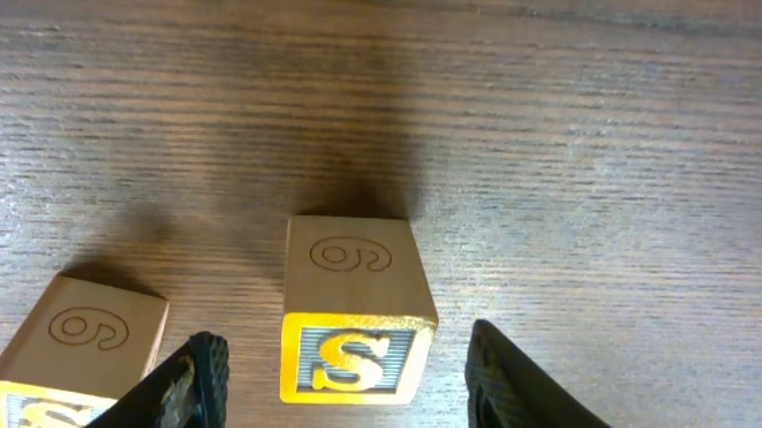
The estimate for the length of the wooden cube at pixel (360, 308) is 4 cm.
